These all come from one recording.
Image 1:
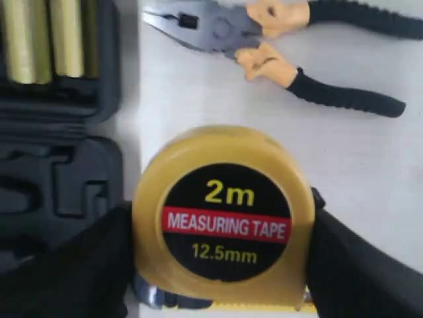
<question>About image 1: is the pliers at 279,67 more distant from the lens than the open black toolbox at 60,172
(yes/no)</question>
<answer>no</answer>
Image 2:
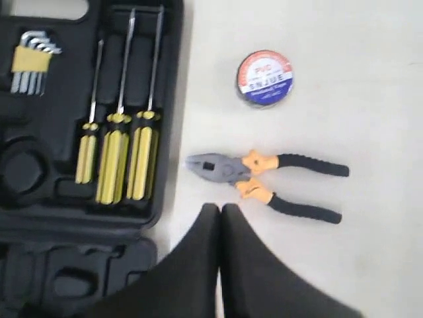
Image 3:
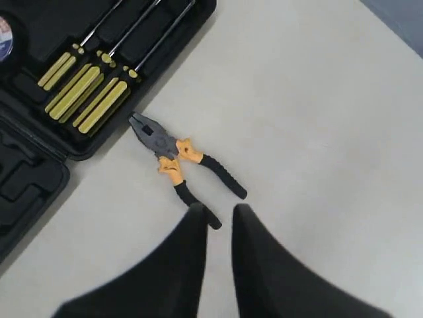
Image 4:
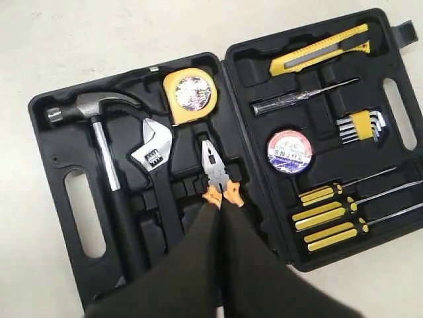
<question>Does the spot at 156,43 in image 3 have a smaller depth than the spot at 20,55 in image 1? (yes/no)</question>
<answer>no</answer>
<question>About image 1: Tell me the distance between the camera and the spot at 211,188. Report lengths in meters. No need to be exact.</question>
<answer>0.10</answer>
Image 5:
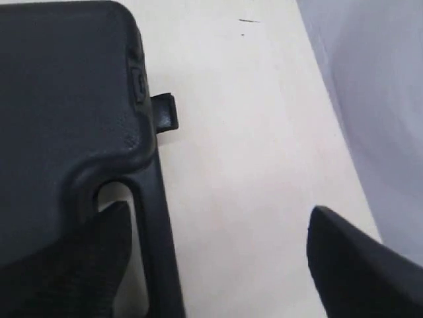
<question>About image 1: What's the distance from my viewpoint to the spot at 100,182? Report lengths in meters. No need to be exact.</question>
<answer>0.20</answer>
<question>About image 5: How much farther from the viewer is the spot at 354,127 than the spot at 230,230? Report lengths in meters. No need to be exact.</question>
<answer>0.52</answer>
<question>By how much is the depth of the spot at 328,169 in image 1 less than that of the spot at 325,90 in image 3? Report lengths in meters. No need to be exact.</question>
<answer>0.20</answer>
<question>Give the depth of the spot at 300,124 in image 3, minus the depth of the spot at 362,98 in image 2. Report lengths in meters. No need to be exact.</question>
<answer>0.07</answer>
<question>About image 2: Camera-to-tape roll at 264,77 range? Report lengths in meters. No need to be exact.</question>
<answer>0.30</answer>
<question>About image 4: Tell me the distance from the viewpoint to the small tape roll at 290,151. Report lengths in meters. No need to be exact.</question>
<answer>0.37</answer>
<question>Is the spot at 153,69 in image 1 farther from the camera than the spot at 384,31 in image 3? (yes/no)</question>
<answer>no</answer>
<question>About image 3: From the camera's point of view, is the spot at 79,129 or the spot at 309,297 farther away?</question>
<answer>spot at 79,129</answer>
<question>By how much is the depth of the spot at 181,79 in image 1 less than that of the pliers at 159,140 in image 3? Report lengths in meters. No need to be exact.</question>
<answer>0.14</answer>
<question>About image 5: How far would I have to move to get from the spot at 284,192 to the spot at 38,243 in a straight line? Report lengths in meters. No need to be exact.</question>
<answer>0.24</answer>
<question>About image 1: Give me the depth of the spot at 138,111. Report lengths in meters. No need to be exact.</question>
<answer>0.20</answer>
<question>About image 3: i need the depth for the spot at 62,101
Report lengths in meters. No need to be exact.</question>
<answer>0.30</answer>
